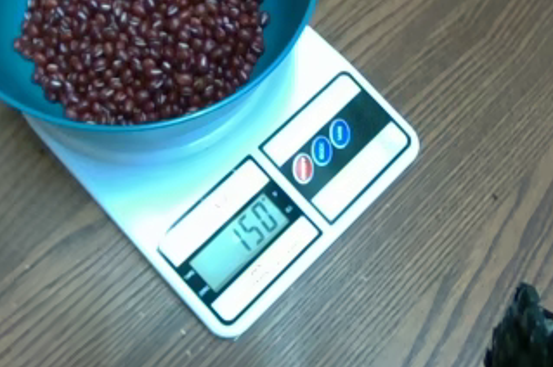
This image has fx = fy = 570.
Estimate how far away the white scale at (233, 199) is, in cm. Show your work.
Physical span ≈ 15.2 cm
Edge pixels: (126, 233), (334, 50)
Span in the image = √((334 − 126)² + (233 − 50)²) = 277 px
Distance from the camera = focal length × physical span / span in the image = 570 × 15.2 / 277 = 31.3 cm
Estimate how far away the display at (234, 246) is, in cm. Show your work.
Physical span ≈ 5.3 cm
Edge pixels: (201, 278), (277, 206)
Span in the image = √((277 − 201)² + (278 − 206)²) = 105 px
Distance from the camera = focal length × physical span / span in the image = 570 × 5.3 / 105 = 28.8 cm
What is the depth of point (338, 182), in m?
0.300
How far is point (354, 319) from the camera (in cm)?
29.2
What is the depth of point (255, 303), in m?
0.279
